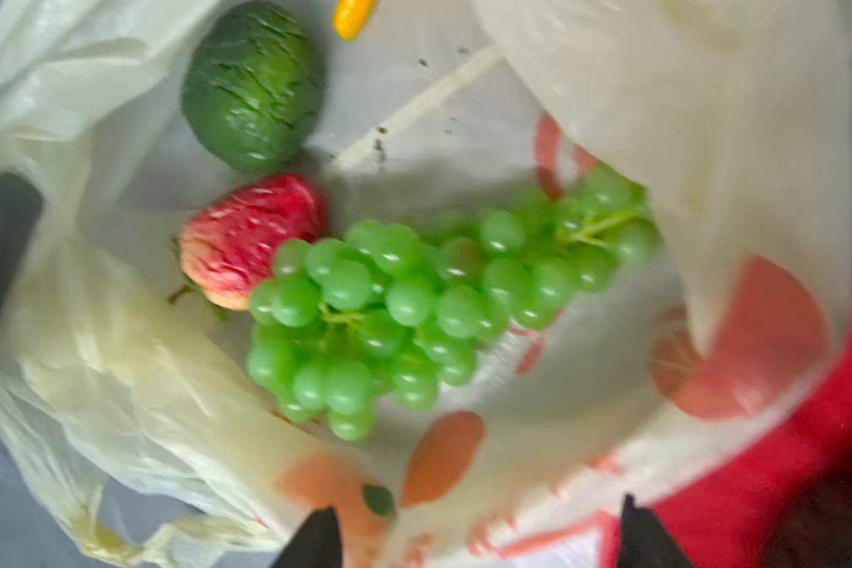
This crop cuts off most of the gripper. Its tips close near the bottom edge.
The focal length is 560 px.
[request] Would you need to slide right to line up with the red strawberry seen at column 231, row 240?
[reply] no
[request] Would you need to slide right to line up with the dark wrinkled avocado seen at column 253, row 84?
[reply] no
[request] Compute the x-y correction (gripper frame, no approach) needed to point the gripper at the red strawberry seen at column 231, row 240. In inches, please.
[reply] left by 4.2 inches, down by 1.3 inches
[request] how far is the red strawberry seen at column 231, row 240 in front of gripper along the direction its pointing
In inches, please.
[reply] 6.3 inches
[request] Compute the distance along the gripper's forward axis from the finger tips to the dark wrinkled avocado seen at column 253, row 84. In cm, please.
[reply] 17.8 centimeters
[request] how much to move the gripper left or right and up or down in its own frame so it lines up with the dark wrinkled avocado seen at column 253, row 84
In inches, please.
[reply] left by 3.6 inches, up by 1.1 inches
